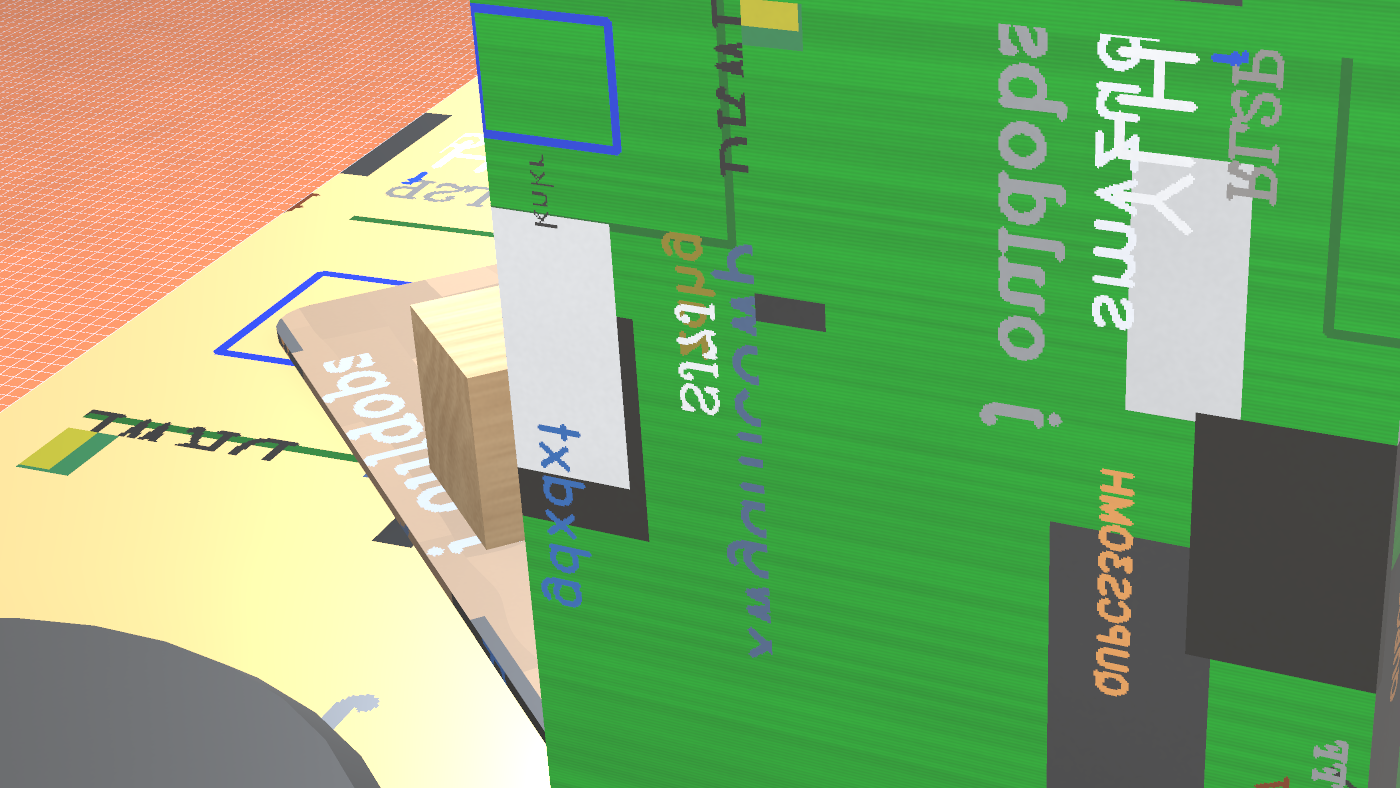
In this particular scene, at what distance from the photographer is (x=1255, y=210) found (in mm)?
220

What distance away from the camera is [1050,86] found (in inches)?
8.80

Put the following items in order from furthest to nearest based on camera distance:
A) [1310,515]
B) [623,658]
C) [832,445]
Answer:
[623,658] → [832,445] → [1310,515]

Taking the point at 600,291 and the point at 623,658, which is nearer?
the point at 600,291

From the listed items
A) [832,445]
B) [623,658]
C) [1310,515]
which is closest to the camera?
[1310,515]

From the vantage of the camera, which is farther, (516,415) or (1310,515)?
(516,415)

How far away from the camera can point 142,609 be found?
1.369ft

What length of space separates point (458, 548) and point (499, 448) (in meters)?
0.021

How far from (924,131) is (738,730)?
8.0cm

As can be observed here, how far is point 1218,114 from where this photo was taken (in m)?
0.217

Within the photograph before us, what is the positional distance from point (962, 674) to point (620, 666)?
4.4cm

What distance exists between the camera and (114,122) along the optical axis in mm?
2439

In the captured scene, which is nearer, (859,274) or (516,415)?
(859,274)

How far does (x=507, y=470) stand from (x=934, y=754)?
0.167 meters

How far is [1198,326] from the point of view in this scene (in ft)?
0.746

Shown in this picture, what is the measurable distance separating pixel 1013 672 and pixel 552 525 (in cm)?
5.6

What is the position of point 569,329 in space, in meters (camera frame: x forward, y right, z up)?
(0.262, -0.014, 0.007)

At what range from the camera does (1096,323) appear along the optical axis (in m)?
0.232

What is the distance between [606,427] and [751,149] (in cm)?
4.1

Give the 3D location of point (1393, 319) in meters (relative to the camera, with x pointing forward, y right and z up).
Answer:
(0.218, 0.063, 0.007)

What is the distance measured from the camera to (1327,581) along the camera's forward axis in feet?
0.765

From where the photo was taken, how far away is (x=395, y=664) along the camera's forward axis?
397mm

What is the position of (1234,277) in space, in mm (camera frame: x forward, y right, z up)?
(224, 50, 11)
